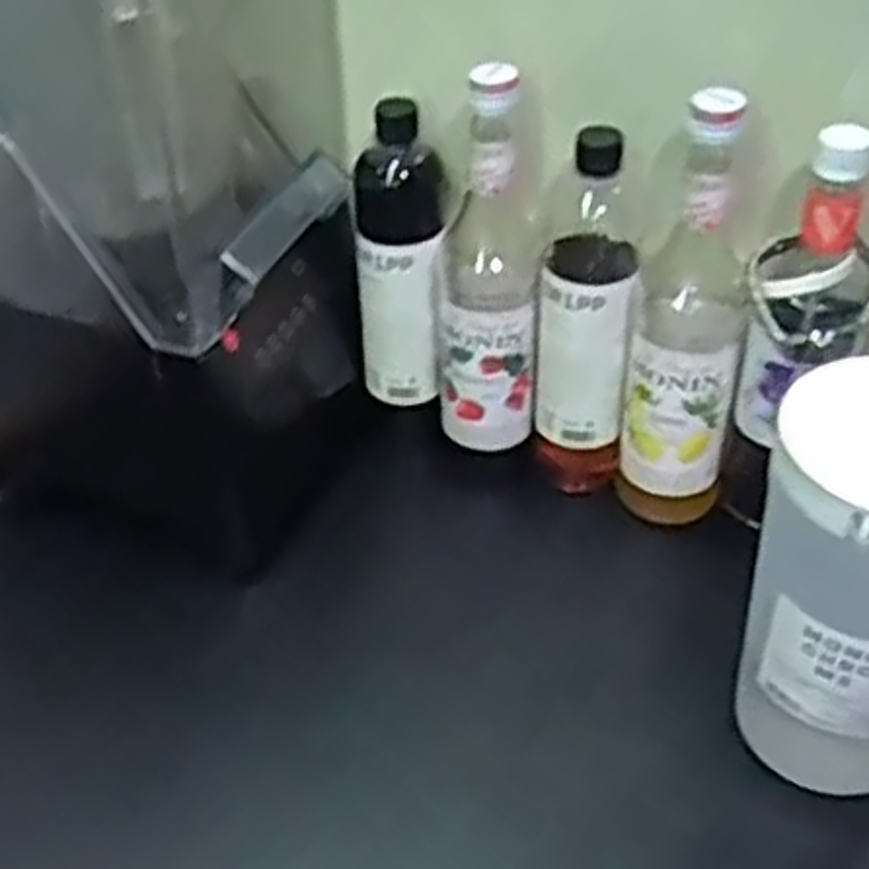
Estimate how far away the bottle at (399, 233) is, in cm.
87.2
